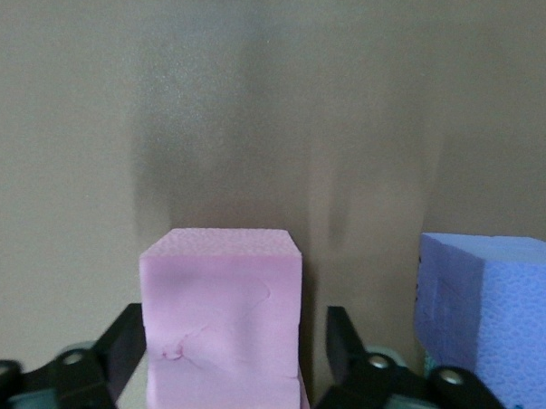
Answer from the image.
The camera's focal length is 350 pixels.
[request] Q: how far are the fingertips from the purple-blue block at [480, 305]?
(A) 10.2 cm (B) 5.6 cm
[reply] A
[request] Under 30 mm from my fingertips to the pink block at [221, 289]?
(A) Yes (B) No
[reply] B
